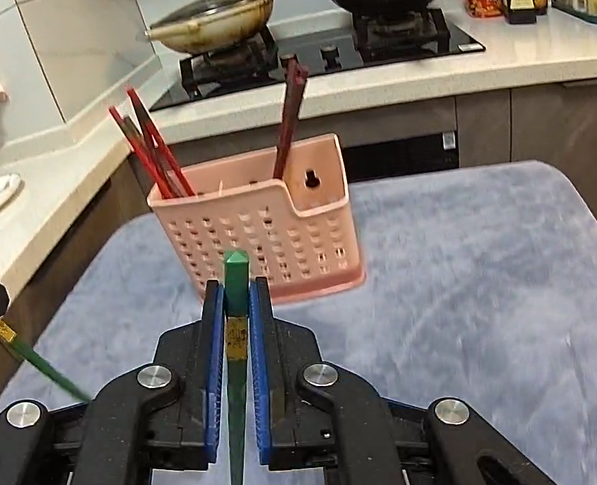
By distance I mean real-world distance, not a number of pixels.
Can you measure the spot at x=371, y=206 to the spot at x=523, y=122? around 46.2 centimetres
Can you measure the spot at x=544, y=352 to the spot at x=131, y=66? around 123.4 centimetres
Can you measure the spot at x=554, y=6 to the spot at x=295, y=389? around 140.3 centimetres
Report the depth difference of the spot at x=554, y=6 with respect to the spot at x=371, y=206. around 43.3 centimetres
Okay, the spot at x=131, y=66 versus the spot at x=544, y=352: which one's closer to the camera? the spot at x=544, y=352
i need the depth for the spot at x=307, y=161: around 41.4 centimetres
